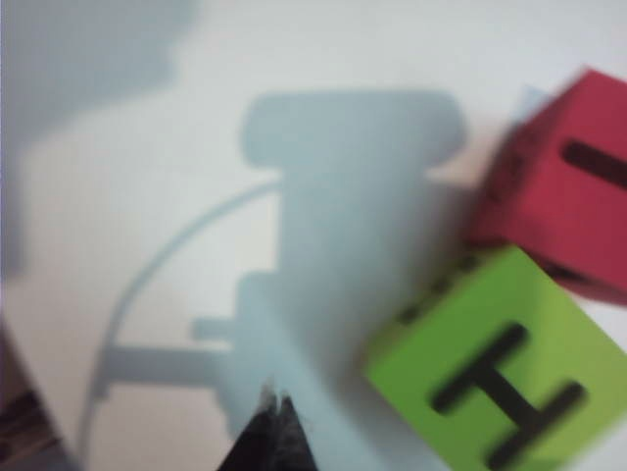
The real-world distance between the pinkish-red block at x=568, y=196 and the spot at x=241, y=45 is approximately 13 cm.
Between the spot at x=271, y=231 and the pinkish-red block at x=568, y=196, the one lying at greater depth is the spot at x=271, y=231.
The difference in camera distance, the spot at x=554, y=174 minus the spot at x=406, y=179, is -5 cm.
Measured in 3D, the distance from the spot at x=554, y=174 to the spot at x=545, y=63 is 7 cm.
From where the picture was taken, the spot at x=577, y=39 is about 16 cm away.
